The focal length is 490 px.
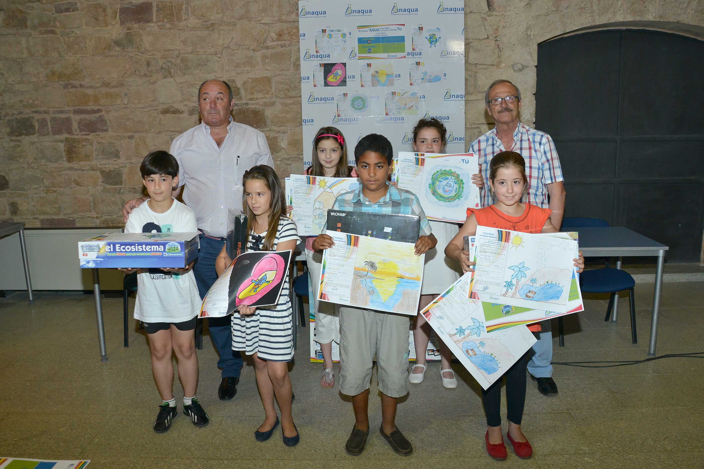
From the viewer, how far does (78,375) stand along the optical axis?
11.2 ft

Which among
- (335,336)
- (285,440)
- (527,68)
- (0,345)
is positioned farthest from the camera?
(527,68)

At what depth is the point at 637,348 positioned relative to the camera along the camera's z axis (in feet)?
11.9

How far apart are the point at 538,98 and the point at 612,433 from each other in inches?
147

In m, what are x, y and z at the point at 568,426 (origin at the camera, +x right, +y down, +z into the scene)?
(1.18, 1.04, 2.64)

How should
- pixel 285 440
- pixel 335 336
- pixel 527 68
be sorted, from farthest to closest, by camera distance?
pixel 527 68 > pixel 335 336 > pixel 285 440

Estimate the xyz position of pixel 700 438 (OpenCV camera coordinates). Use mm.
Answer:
(1778, 1040, 2477)

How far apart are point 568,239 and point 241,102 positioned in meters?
3.82

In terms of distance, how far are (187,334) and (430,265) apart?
149 cm

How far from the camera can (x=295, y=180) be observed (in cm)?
294

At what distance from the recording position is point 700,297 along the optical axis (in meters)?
4.70

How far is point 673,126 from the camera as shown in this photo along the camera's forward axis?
528 cm

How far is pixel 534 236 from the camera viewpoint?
2107 millimetres

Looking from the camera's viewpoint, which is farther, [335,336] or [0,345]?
[0,345]

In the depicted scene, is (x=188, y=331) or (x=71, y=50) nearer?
(x=188, y=331)

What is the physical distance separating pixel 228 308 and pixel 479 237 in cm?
114

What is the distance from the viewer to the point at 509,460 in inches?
92.8

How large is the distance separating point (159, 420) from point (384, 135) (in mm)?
3295

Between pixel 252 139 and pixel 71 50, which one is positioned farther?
pixel 71 50

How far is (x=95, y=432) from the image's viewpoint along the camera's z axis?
2.68m

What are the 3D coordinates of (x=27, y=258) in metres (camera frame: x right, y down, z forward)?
(-3.42, 0.25, 5.11)

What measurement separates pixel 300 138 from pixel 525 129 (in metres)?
2.59

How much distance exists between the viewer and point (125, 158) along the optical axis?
5141mm
